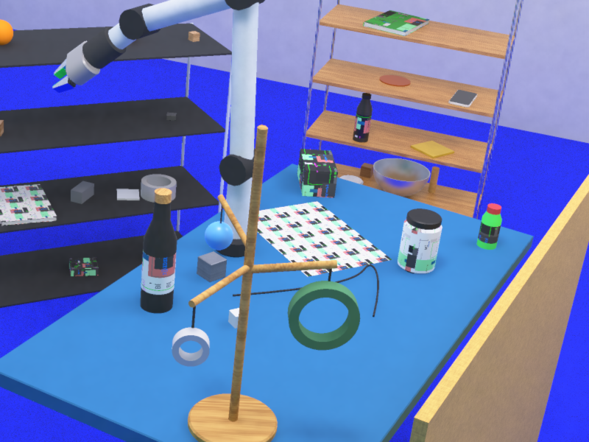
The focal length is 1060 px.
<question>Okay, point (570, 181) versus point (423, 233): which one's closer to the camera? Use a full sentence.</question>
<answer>Weighing point (570, 181) against point (423, 233) for camera distance, the nearer is point (423, 233).</answer>
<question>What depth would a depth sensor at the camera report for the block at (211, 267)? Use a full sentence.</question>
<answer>The camera sees the block at (211, 267) at a depth of 2.05 m.</answer>
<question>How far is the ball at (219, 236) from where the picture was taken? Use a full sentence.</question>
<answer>The image puts the ball at (219, 236) at a depth of 1.58 m.</answer>
